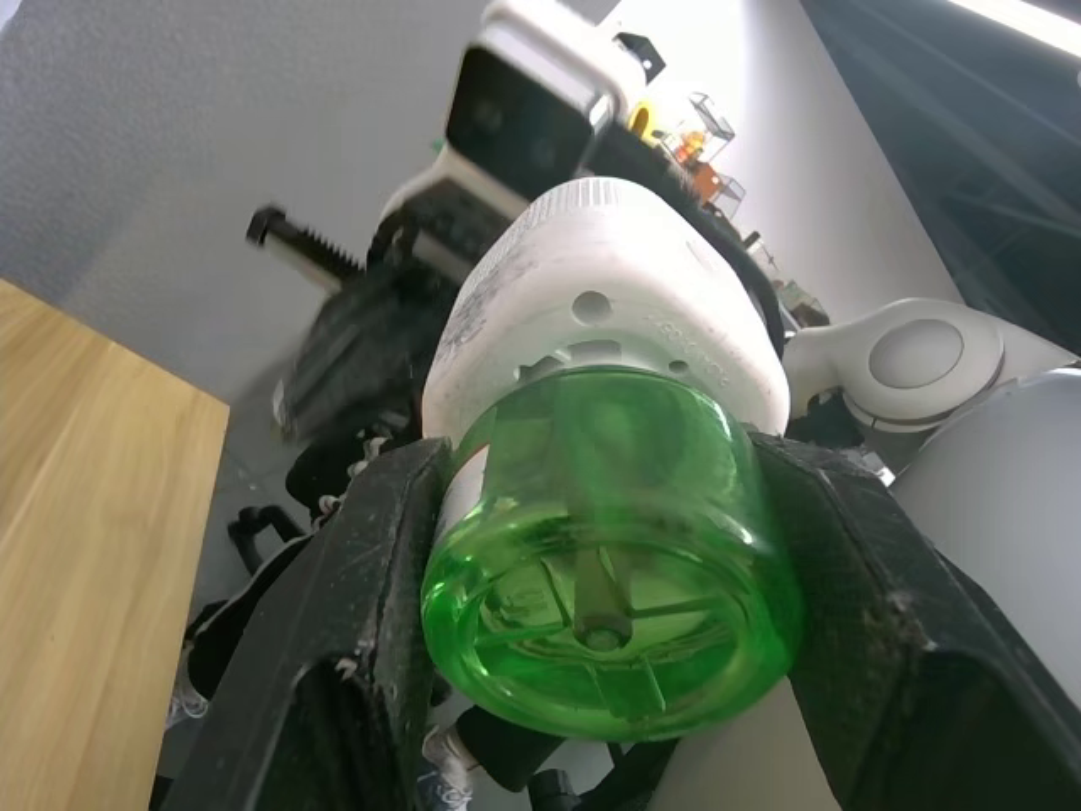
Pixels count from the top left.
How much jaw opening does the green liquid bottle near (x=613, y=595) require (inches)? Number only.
1.5
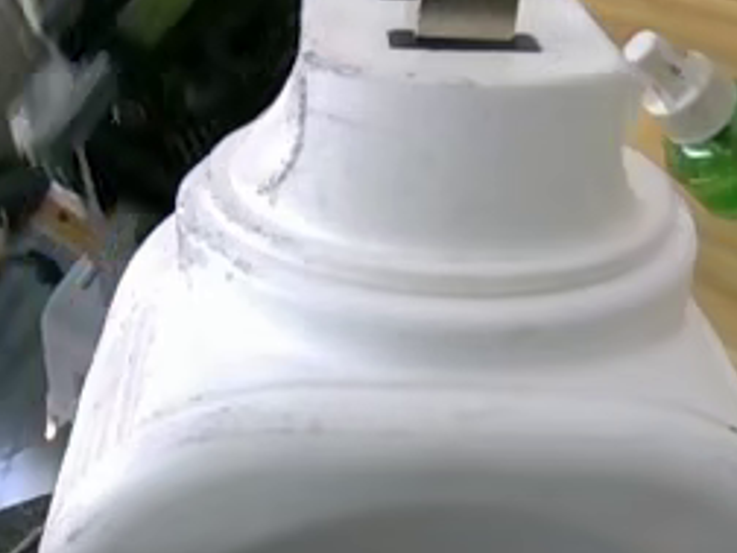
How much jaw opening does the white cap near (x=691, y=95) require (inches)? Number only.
1.0
